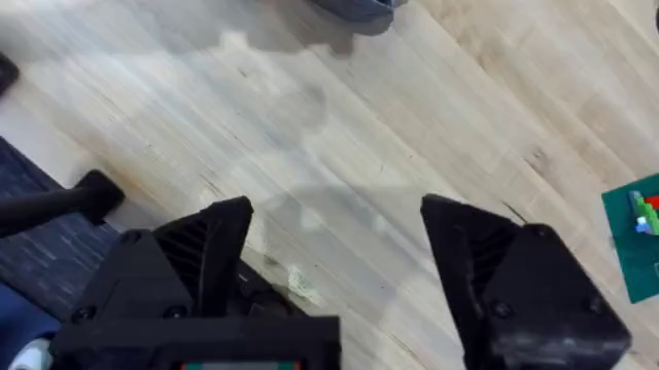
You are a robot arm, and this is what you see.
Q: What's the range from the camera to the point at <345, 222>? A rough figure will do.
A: 47 centimeters.
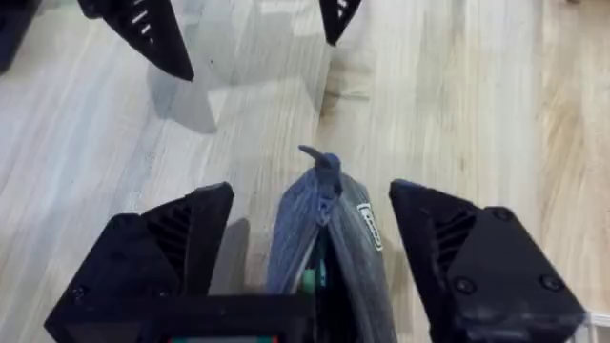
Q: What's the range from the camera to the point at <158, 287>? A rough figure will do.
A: 11 centimeters.
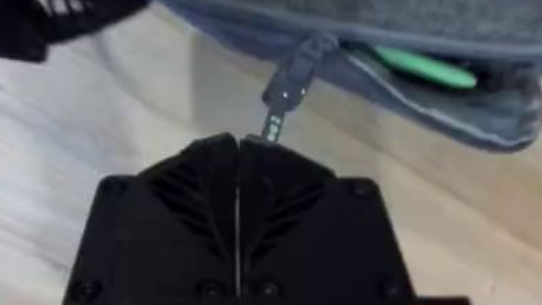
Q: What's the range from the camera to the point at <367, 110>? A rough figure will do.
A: 34 centimeters.
